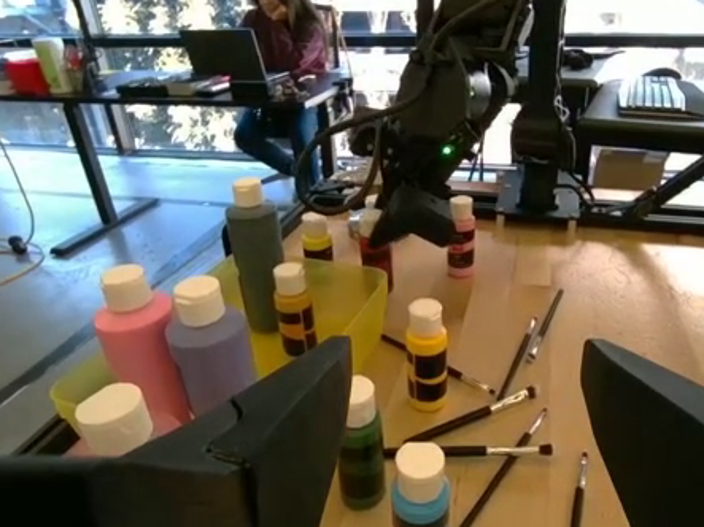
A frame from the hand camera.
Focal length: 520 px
[INFO] the spot at (16, 118) depth value: 13.2 ft
[INFO] range to the spot at (0, 273): 8.7 ft
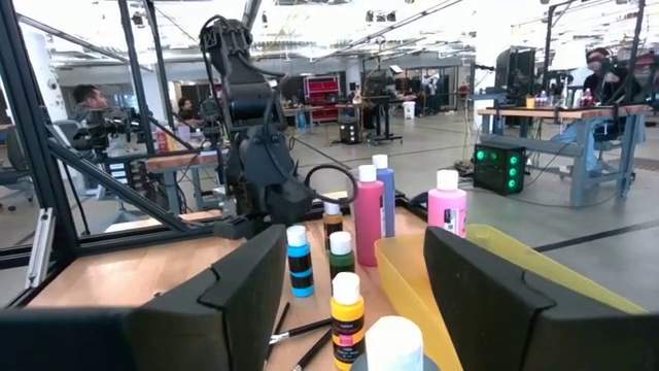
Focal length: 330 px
[INFO] the spot at (526, 52) depth value: 11.3 ft
[INFO] range to the spot at (389, 64): 17.8 ft
